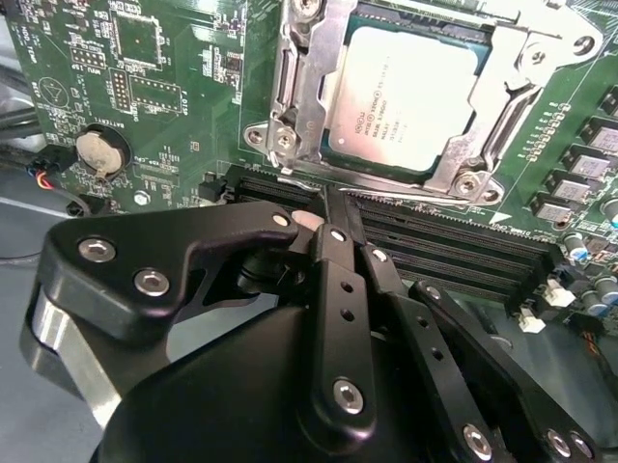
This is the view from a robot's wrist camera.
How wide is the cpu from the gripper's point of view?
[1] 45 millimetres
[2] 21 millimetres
[1] 45 millimetres

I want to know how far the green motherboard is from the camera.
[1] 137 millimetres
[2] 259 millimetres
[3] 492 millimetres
[1] 137 millimetres

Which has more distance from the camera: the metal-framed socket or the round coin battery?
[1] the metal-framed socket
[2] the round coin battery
[2] the round coin battery

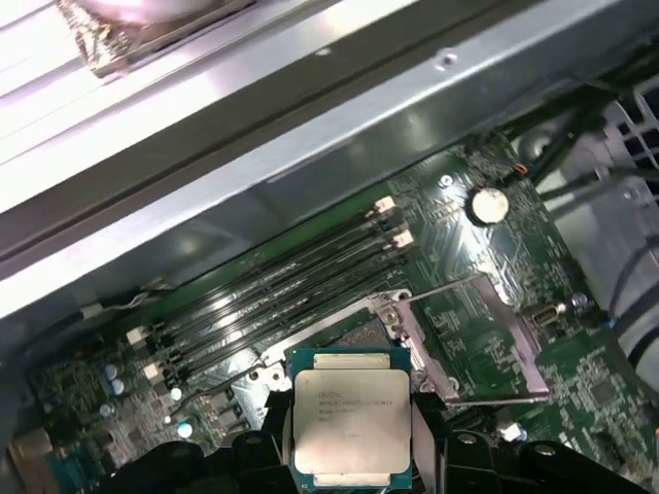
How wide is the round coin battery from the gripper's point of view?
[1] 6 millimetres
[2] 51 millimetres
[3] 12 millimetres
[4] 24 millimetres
[4] 24 millimetres

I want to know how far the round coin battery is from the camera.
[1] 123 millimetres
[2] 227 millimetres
[2] 227 millimetres

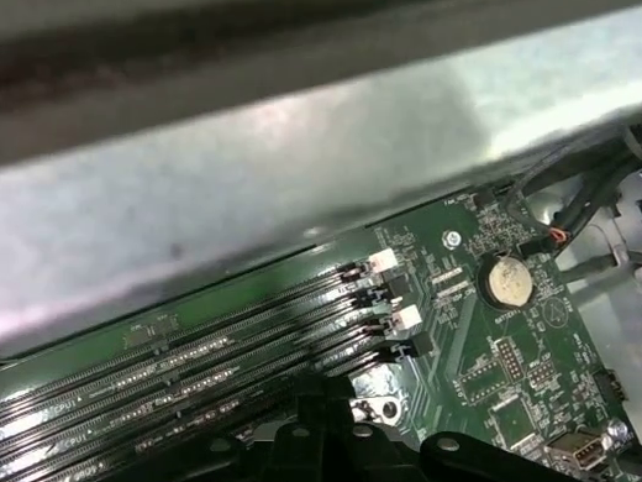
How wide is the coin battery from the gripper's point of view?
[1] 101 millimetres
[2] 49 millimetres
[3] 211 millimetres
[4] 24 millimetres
[4] 24 millimetres

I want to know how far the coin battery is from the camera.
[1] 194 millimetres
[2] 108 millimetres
[1] 194 millimetres

